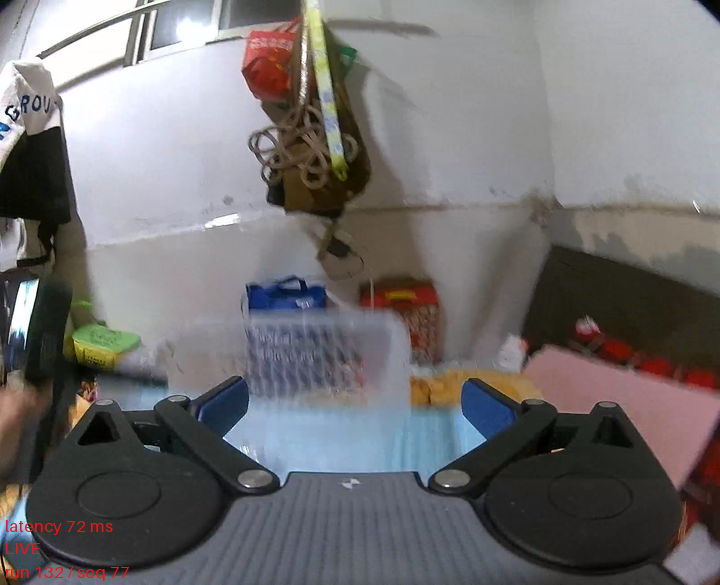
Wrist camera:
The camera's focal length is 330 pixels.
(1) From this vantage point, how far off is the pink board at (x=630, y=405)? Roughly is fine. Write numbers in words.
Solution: Four hundred ninety-nine millimetres.
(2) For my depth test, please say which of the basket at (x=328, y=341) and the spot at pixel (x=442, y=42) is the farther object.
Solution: The spot at pixel (x=442, y=42).
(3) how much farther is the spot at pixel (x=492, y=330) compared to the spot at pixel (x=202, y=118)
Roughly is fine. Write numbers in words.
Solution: Three hundred ten millimetres.
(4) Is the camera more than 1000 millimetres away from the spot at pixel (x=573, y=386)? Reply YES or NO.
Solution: NO.
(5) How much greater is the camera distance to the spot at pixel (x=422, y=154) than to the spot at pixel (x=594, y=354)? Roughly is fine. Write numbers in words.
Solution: Two hundred ninety-three millimetres.
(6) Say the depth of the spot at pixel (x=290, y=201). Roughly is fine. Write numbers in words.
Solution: Seven hundred ninety-five millimetres.
